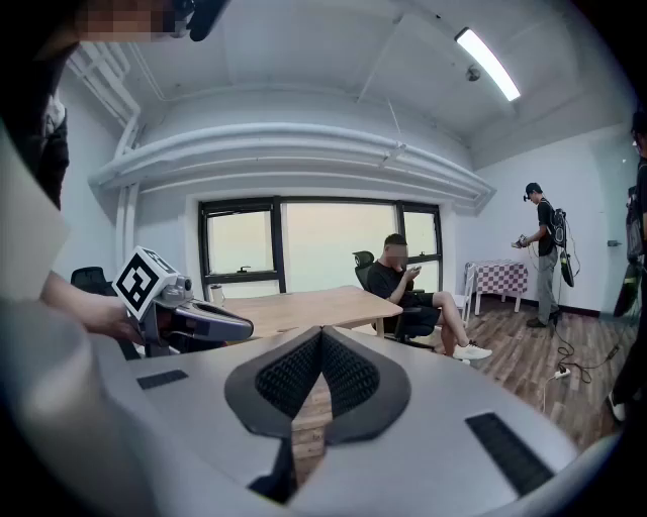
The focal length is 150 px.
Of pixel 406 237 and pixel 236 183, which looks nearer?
pixel 236 183

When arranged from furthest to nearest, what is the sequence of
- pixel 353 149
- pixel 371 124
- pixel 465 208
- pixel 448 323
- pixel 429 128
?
1. pixel 465 208
2. pixel 429 128
3. pixel 371 124
4. pixel 353 149
5. pixel 448 323

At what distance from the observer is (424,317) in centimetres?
108.0

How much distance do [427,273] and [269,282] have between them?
2.343 meters

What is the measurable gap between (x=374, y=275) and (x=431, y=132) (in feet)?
8.393

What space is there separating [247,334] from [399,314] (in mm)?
1222

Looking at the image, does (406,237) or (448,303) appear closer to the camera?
(448,303)

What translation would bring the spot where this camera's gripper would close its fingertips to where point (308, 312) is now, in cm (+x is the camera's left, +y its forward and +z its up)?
(10.3, 84.6, -33.2)

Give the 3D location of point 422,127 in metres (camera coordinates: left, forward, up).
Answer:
(-1.501, 1.737, 1.964)

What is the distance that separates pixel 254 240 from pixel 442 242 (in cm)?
285.2

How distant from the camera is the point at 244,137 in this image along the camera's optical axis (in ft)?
2.837

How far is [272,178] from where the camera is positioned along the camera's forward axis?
1315 mm

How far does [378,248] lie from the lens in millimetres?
1975

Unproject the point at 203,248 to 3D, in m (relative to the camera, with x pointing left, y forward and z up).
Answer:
(1.308, 1.384, 0.048)

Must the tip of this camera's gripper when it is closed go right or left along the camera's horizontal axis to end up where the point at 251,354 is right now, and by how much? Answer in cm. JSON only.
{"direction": "left", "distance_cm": 3.0}

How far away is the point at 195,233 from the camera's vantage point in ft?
4.231

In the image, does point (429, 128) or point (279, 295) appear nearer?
point (279, 295)

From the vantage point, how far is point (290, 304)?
43.61 inches

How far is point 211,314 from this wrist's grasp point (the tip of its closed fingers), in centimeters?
15.4

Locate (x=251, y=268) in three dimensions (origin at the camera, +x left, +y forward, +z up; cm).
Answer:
(82.6, 159.1, -16.3)

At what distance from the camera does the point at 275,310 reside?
1005 mm

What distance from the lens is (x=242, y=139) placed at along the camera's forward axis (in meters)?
0.876

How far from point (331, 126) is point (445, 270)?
263.7 centimetres

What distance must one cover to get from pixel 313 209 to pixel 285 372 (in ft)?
5.856

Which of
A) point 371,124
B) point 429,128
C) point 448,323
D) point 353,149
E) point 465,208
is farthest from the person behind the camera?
point 465,208

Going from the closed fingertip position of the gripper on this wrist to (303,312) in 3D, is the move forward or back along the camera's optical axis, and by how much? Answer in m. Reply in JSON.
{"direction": "forward", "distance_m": 0.851}

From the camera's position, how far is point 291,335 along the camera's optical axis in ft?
0.308
